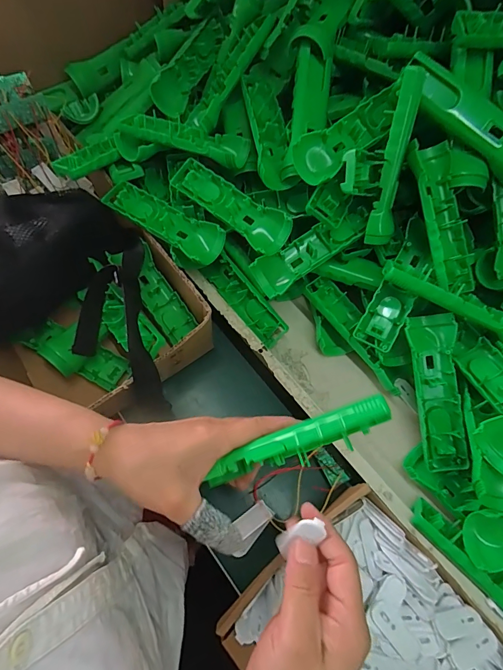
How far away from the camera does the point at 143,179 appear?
48.1 centimetres

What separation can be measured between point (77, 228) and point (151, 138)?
0.460 feet

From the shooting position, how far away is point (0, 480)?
0.769 feet

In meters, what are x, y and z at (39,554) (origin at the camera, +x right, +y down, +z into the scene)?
(-0.125, 0.130, 0.216)

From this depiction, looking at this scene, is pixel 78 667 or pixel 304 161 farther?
pixel 304 161

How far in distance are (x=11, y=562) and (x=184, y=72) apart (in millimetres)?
511

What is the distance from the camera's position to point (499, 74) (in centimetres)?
35.3

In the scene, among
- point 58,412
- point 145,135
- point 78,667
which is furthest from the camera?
point 145,135

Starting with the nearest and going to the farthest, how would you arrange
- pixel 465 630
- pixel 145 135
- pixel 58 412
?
pixel 58 412, pixel 465 630, pixel 145 135

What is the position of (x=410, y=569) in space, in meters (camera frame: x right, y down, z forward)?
(0.141, 0.208, 0.325)

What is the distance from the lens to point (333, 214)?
1.298 ft

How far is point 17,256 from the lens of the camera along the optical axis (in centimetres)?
37.8

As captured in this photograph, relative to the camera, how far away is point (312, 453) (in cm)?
40.5

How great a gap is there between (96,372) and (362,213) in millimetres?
350

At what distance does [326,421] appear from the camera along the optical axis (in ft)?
0.854

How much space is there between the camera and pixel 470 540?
12.78 inches

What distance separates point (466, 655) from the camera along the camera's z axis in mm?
298

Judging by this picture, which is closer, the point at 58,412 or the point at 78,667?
the point at 78,667

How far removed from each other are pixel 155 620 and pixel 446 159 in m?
0.518

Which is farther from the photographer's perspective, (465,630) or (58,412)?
(465,630)

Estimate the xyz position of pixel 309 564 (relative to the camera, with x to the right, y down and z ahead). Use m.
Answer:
(0.037, 0.148, 0.235)

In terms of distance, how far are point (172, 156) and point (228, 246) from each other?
14.2 cm

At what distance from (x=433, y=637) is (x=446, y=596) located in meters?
0.036
